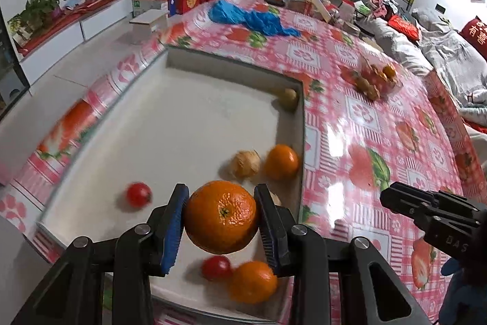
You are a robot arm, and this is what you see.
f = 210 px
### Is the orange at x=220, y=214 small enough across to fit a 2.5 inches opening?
yes

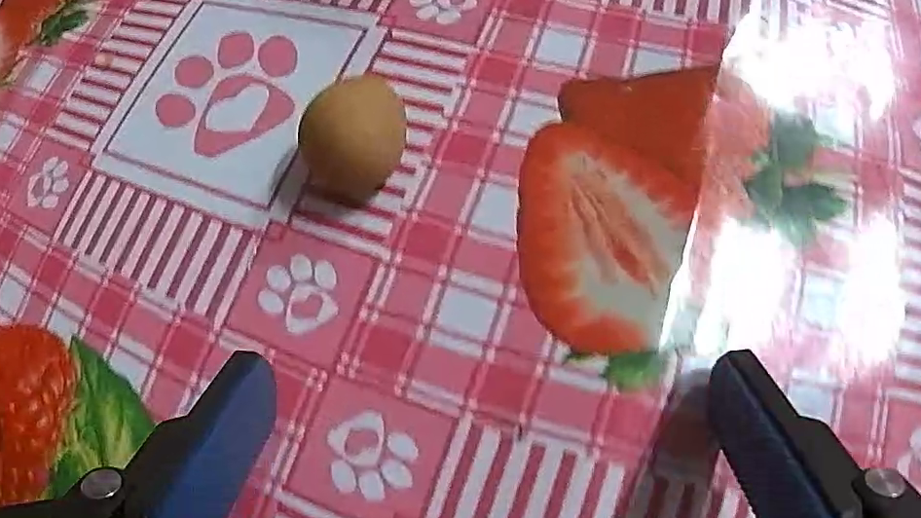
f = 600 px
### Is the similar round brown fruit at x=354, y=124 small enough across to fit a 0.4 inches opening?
no

